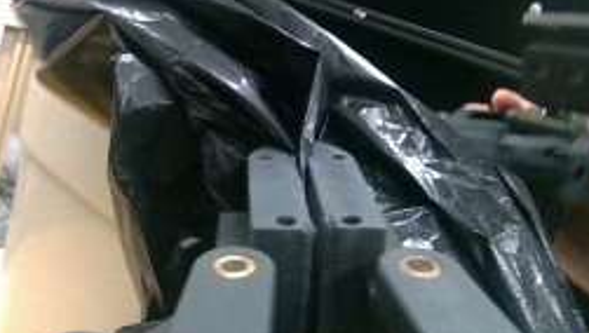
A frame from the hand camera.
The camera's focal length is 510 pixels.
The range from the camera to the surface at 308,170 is 11.0 centimeters.
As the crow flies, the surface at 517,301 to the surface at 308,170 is 4.7 centimeters.
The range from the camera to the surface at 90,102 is 15.0 centimeters.
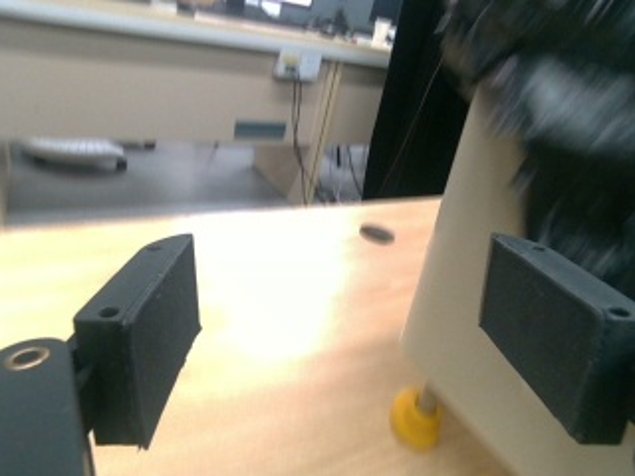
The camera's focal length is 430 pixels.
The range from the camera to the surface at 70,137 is 135.9 centimeters.
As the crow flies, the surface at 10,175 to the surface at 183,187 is 69.5 centimeters.
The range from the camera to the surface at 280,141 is 173.8 centimeters.
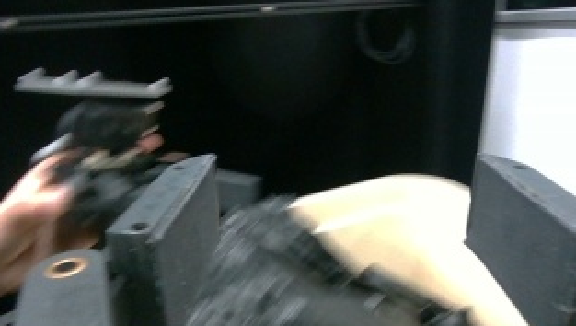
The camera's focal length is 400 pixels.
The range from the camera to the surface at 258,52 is 142.0 centimeters.
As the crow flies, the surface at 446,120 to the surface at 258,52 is 81.7 centimeters.
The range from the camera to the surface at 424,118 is 171.4 centimeters.
